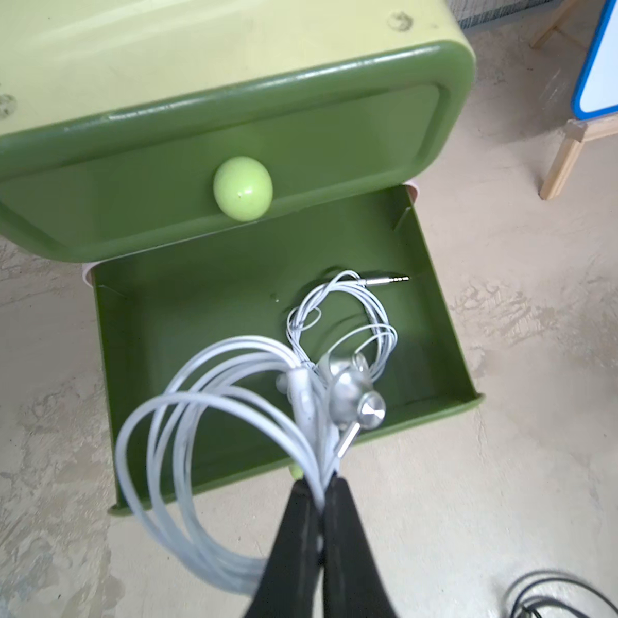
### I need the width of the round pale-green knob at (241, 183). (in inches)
0.8 inches

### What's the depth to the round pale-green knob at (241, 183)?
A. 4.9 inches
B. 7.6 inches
A.

